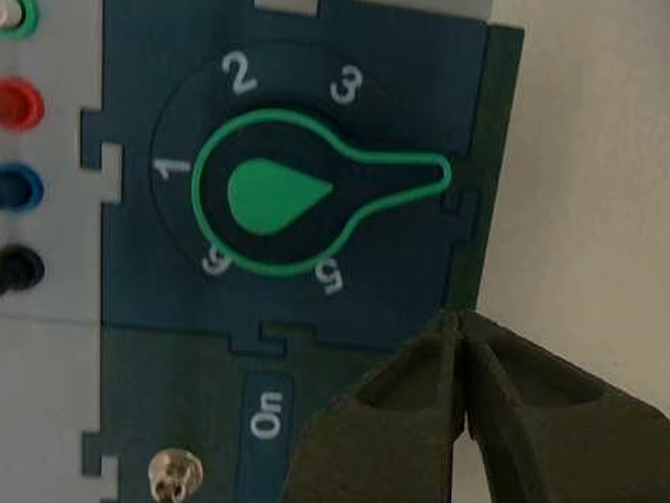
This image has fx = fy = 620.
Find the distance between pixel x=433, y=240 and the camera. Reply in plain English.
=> Maybe 18.1 centimeters.
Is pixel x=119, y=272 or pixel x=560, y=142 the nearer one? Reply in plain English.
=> Pixel x=119, y=272 is closest.
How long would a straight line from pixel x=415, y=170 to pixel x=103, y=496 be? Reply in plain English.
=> About 14.7 centimeters, straight-line.
